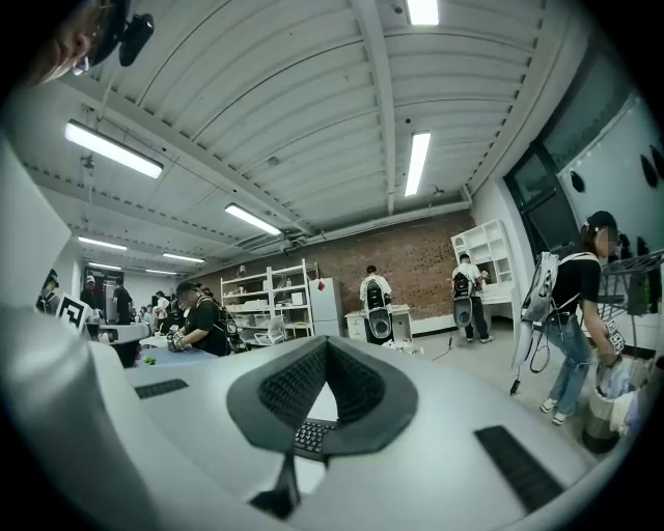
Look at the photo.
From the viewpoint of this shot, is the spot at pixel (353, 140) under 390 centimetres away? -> Yes.
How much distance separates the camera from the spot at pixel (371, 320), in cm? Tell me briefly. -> In this image, the depth of the spot at pixel (371, 320) is roughly 228 centimetres.
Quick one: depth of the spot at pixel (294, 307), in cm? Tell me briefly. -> The spot at pixel (294, 307) is at a depth of 333 centimetres.
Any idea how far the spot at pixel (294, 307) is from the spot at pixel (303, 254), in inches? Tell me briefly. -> distance from the spot at pixel (294, 307) to the spot at pixel (303, 254) is roughly 59 inches
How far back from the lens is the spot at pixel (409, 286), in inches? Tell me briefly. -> The spot at pixel (409, 286) sits 125 inches from the camera.
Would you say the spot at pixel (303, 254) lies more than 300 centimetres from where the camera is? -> Yes.
